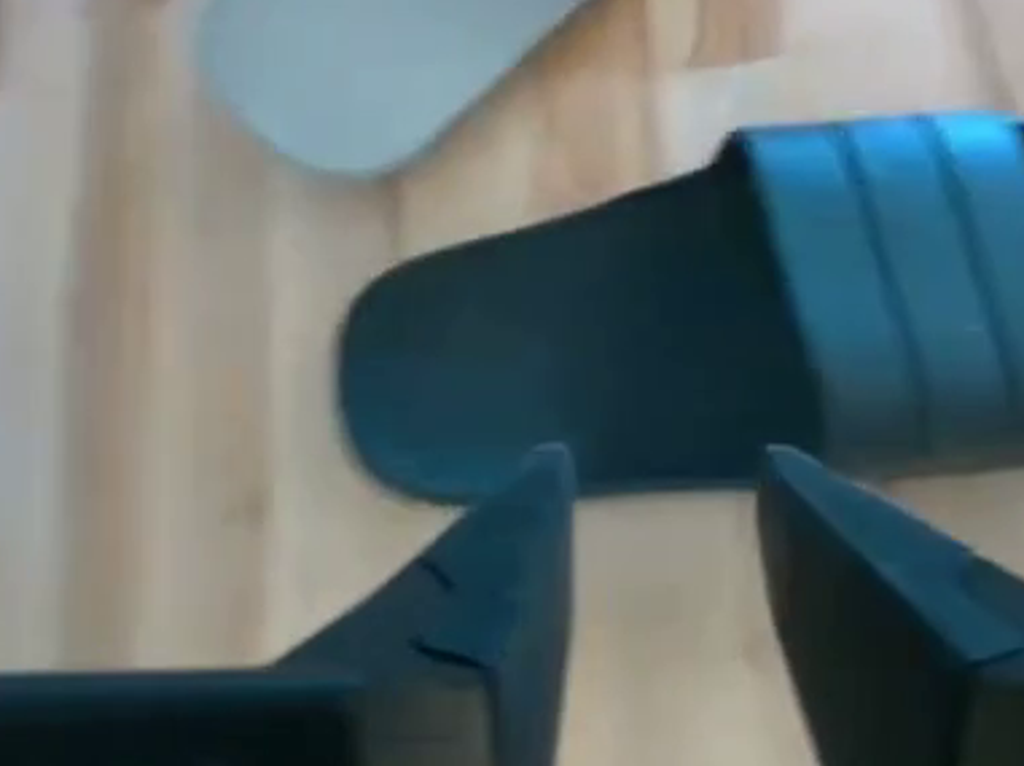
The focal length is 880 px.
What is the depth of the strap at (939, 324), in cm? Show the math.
Real size: about 8.5 cm
Edges: (880, 120), (979, 458)
Size in the image = sqrt((979 - 880)^2 + (458 - 120)^2) = 352 px
Distance = focal length * real size / size in the image = 880 * 8.5 / 352 = 21.2 cm
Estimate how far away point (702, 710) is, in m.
0.23
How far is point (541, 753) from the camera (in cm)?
8.2
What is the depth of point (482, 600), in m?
0.07
